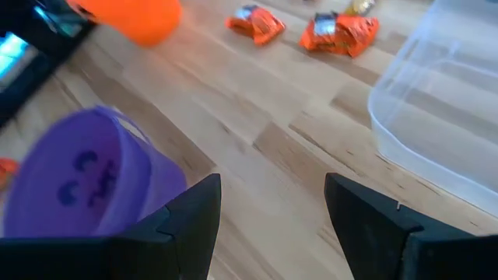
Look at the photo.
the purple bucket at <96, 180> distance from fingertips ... 29 centimetres
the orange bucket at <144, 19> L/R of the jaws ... left
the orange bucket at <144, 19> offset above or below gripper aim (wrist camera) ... 10 centimetres up
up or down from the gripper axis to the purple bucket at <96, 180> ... down
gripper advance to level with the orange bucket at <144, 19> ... 33 centimetres
